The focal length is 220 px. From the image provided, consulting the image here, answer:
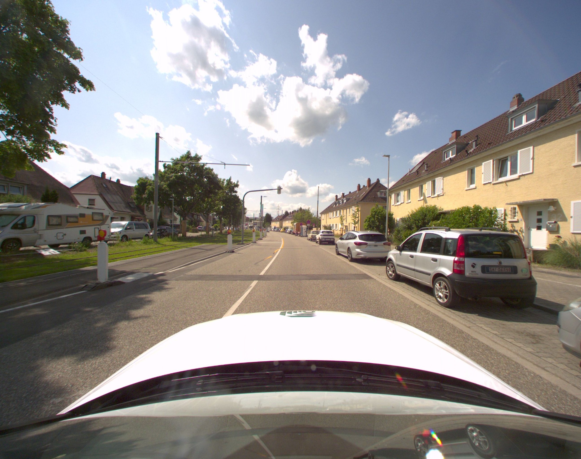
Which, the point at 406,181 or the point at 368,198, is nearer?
the point at 406,181

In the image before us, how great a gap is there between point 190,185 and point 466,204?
3119 cm

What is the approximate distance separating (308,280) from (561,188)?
12177 mm

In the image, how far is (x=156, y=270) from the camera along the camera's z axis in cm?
809

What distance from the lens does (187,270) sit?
8172mm

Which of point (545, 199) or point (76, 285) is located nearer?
point (76, 285)

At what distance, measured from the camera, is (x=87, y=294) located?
17.0 feet

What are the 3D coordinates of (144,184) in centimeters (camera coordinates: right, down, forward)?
(-1884, -541, 2722)

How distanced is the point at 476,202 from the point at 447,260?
527 inches

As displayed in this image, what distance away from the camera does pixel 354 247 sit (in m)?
9.83

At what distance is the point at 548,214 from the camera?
33.0 feet

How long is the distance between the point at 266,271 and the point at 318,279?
218cm

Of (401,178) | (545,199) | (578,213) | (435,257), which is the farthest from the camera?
(401,178)

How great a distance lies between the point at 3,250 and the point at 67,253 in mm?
2193

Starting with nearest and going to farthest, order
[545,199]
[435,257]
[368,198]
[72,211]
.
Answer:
1. [435,257]
2. [545,199]
3. [72,211]
4. [368,198]

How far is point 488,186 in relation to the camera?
1318 cm

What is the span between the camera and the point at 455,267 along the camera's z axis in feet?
13.4

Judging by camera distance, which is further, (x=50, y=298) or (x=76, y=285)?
(x=76, y=285)

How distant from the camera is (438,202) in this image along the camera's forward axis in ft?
58.0

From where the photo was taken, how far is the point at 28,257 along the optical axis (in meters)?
10.1

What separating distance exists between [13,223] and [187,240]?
548 inches

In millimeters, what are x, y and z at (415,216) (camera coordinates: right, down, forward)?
(9688, -943, 17472)

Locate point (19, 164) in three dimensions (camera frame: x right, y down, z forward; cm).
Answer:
(-1487, -338, 1173)
